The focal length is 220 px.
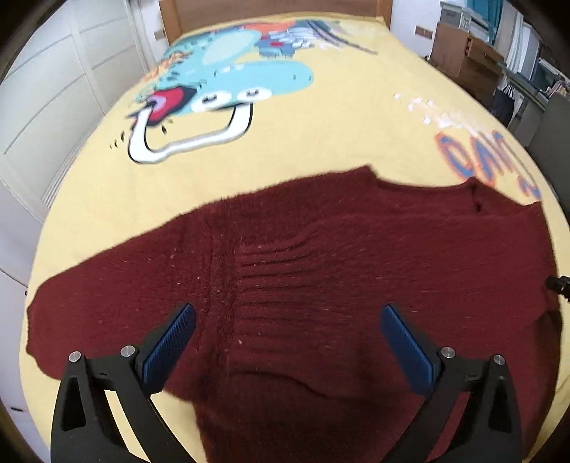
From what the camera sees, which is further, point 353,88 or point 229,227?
point 353,88

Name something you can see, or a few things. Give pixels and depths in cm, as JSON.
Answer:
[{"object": "sweater", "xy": [321, 256], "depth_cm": 17.3}]

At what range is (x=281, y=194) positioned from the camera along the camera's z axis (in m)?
0.200

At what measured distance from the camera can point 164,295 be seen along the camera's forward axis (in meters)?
0.169

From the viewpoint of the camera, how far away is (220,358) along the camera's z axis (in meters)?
0.141

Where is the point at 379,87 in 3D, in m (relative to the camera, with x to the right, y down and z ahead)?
(0.203, -0.337, 0.374)

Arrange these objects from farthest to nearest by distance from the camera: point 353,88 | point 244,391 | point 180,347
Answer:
point 353,88, point 244,391, point 180,347

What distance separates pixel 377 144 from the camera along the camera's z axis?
0.263m

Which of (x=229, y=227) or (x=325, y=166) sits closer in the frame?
(x=229, y=227)

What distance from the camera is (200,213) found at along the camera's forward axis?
20.0cm

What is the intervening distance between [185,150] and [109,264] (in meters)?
0.191

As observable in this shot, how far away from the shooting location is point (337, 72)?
0.418 m

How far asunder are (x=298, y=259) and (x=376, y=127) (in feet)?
0.819

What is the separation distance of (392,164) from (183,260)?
0.846 ft

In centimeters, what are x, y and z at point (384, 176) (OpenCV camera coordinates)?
(11.3, -7.3, 23.3)

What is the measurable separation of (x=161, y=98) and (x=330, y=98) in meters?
0.414

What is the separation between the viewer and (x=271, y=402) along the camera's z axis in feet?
0.404

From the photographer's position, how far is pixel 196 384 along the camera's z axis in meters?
0.132
